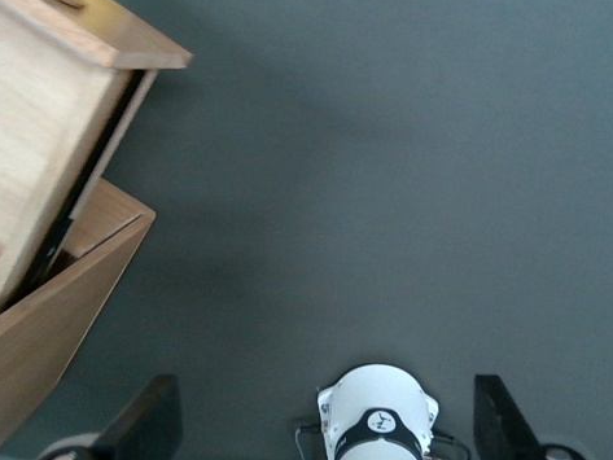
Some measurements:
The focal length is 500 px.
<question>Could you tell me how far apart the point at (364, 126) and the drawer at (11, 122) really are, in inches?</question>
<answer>15.7 inches</answer>
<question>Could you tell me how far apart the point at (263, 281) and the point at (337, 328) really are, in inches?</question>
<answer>5.2 inches</answer>
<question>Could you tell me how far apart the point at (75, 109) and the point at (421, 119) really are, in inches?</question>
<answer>16.6 inches</answer>
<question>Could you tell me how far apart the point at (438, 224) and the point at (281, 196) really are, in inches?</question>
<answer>8.7 inches</answer>
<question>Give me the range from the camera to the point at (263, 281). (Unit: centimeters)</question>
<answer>73.9 centimeters</answer>
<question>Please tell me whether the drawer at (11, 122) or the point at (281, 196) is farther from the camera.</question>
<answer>The point at (281, 196)</answer>
